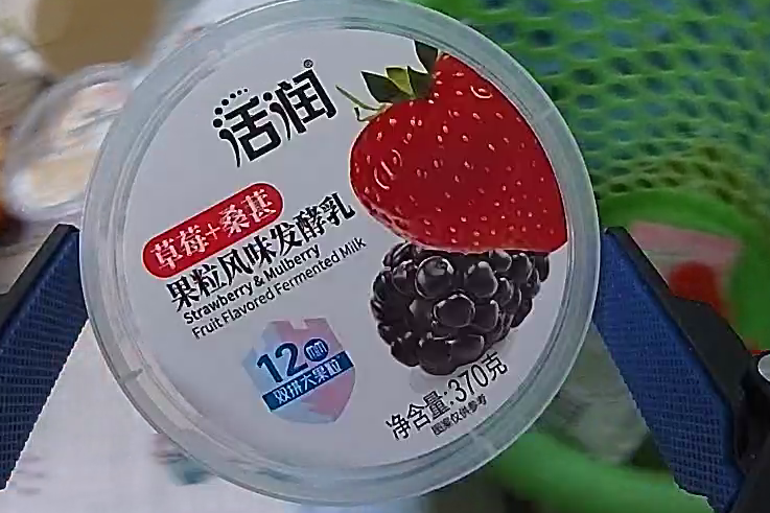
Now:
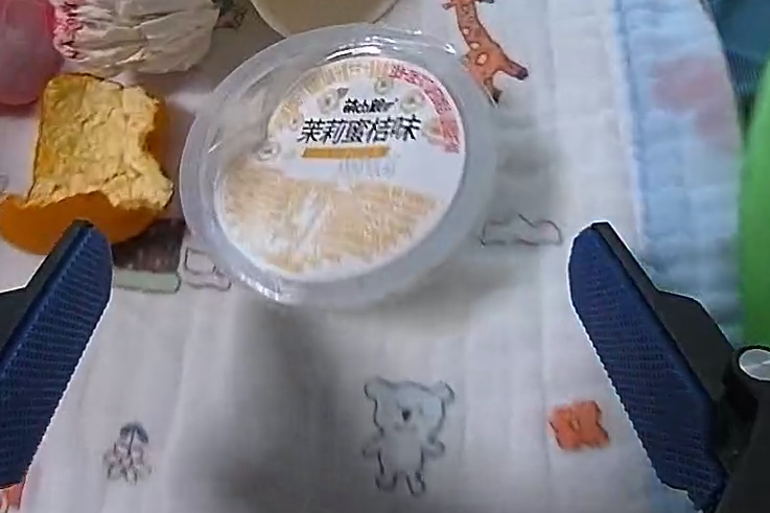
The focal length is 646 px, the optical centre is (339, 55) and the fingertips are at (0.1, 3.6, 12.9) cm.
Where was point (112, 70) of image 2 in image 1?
out of view
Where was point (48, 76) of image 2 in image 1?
out of view
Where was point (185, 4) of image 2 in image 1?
[11, 78]
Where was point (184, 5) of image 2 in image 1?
[11, 78]
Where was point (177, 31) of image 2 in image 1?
[10, 95]
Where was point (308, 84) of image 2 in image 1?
[67, 107]
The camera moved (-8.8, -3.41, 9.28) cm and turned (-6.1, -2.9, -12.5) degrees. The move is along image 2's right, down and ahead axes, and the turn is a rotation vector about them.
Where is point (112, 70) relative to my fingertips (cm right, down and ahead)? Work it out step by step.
Same point in image 1: out of view, so can't triangulate
Depth by eye ≈ 18.4 cm
Right of the camera ≈ -6.8 cm
Down from the camera ≈ 0.5 cm
From the fingertips = (right, down, depth) − fingertips = (-6.8, 0.5, 18.4) − (0.1, 3.6, 12.9) = (-6.9, -3.1, 5.5) cm
Between the fingers? no
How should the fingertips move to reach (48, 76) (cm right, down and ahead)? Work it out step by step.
Same point in image 1: out of view, so can't triangulate
Depth by eye ≈ 19.8 cm
Right of the camera ≈ -9.6 cm
Down from the camera ≈ 0.7 cm
From the fingertips = (right, down, depth) − fingertips = (-9.6, 0.7, 19.8) − (0.1, 3.6, 12.9) = (-9.7, -2.9, 6.9) cm
Between the fingers? no
